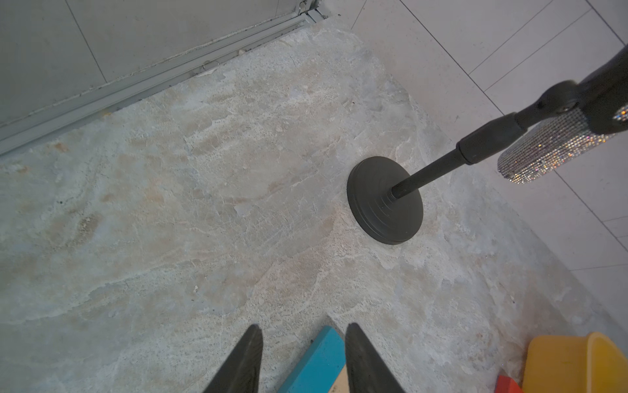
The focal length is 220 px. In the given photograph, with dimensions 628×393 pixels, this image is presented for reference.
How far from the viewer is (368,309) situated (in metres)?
0.233

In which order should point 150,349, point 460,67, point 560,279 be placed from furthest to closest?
point 560,279, point 460,67, point 150,349

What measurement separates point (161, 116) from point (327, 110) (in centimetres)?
19.9

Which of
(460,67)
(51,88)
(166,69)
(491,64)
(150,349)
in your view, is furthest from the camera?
(460,67)

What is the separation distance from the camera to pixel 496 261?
33.7cm

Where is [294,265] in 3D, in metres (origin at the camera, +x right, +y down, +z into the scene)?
(-0.011, 0.055, 0.219)

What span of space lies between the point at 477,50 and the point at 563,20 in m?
0.084

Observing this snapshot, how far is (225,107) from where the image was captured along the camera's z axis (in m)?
0.247

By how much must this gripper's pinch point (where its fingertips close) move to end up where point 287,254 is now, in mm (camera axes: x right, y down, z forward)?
(-18, -5, 124)

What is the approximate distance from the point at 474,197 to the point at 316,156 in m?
0.292

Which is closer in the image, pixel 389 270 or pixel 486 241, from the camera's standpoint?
pixel 389 270

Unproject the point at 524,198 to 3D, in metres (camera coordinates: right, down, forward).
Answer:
(0.397, -0.013, 0.396)

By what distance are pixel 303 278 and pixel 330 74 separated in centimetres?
28.1

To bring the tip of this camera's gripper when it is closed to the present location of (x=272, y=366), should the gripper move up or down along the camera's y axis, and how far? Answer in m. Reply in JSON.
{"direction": "down", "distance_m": 0.076}

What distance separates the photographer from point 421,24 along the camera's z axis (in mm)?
352

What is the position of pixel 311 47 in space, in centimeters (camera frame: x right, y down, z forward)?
(0.9, -22.7, 33.7)

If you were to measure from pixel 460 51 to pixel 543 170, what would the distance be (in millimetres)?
246

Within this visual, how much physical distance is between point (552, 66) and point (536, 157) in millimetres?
221

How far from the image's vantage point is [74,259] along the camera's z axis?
15.9 cm

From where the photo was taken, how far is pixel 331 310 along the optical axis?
0.218 m

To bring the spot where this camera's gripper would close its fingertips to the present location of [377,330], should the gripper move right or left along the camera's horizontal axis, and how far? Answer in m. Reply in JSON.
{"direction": "right", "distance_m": 0.076}

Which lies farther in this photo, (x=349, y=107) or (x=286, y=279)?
(x=349, y=107)

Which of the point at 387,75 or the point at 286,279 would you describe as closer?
the point at 286,279

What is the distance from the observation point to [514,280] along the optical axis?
1.109 ft

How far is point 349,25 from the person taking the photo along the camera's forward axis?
414 millimetres

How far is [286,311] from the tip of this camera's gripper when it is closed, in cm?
11.6

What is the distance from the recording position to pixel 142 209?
185 mm
